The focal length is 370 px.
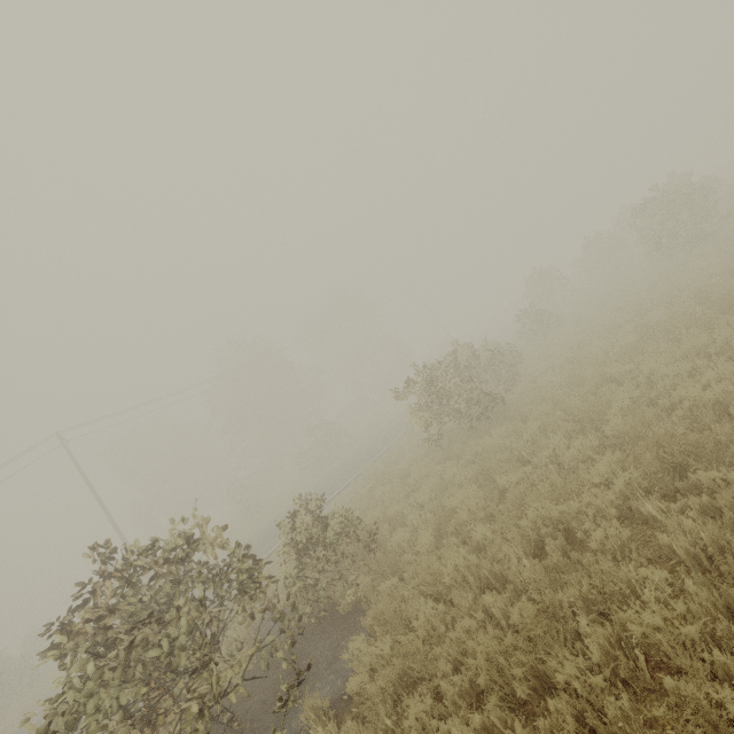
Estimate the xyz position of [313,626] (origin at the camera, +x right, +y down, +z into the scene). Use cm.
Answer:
(-116, 565, 798)

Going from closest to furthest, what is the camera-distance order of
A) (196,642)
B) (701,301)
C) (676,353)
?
(196,642) → (676,353) → (701,301)

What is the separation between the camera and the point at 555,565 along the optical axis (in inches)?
200

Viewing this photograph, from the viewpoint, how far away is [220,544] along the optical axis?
5703mm

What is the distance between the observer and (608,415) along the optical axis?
716 centimetres

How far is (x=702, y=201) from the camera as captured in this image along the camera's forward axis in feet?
52.0

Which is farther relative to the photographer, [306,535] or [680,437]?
[306,535]

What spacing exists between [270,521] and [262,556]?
22.0 ft

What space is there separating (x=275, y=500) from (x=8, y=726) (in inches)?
620

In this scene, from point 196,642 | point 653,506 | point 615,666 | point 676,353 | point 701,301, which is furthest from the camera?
point 701,301

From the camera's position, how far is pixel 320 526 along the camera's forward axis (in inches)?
316

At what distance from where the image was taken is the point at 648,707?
3.10 metres

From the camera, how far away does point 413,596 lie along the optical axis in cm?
623

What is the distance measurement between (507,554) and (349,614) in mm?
3875

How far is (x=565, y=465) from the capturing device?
689 centimetres

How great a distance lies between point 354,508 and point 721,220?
20607 millimetres

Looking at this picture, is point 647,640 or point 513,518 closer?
point 647,640

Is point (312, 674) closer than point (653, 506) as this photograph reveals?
No

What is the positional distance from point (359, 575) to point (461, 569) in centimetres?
315

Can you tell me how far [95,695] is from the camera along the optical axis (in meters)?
4.68

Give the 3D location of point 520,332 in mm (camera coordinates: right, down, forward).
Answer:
(8644, -1975, 20719)

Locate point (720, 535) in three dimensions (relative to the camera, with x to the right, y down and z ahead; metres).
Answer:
(3.60, 1.71, 3.74)

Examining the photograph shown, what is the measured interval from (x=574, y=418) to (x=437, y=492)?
12.0 ft
